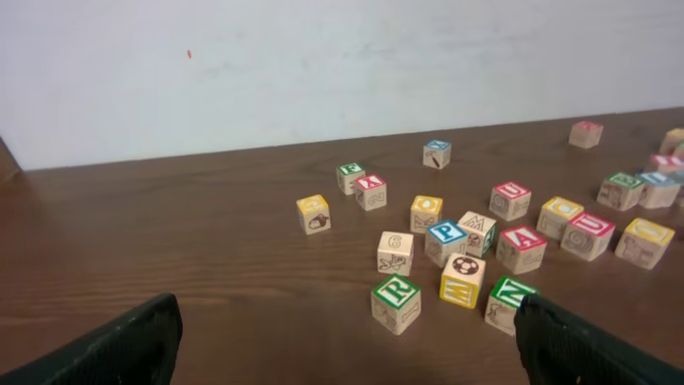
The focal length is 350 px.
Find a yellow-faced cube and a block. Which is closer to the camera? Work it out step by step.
Yellow-faced cube: pixel (314, 210), depth ≈ 38.3 cm
Block: pixel (395, 295), depth ≈ 27.3 cm
Compare the depths: 27.3 < 38.3
Answer: block
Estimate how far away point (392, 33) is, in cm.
54.0
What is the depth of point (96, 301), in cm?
33.1
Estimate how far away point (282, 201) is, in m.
0.459
